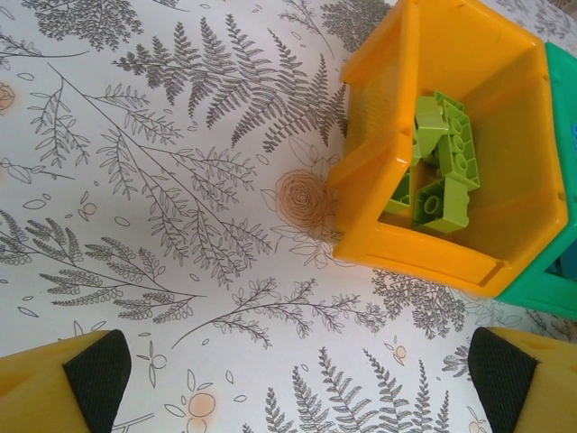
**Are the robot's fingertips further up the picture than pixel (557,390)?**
Yes

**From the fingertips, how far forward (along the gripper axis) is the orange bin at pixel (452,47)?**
21.3 centimeters

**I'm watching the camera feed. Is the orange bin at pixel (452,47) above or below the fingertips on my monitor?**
Above

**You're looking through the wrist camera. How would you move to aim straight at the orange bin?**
Right 11.4 centimeters / up 7.2 centimeters

